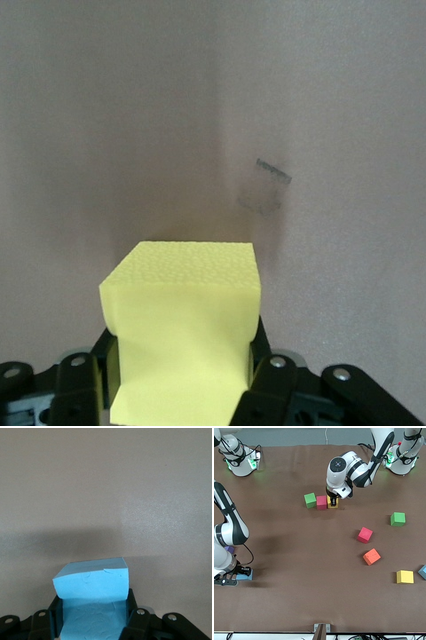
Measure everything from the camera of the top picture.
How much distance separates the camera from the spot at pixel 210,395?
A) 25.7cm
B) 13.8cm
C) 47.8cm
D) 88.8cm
B) 13.8cm
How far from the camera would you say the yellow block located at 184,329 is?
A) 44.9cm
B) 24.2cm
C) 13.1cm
C) 13.1cm
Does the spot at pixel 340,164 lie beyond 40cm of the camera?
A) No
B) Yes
A) No
